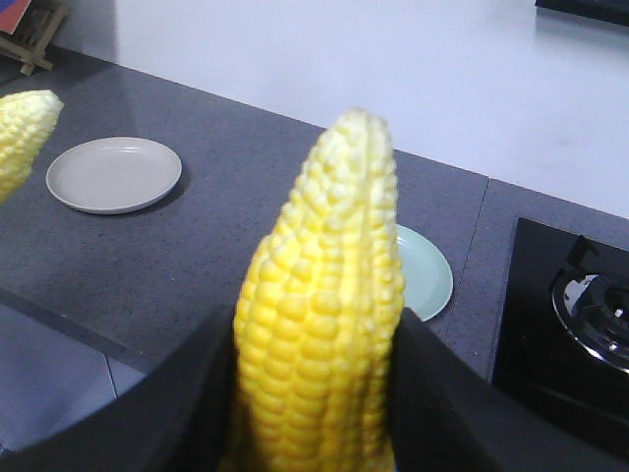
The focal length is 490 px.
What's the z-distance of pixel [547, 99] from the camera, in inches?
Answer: 31.9 in
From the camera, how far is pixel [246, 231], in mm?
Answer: 737 mm
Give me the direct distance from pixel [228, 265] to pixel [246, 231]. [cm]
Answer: 7.6 cm
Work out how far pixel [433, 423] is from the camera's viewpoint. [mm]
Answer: 79 mm
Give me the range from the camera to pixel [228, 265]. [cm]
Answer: 68.0 cm
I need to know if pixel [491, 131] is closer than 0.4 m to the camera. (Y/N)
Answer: N
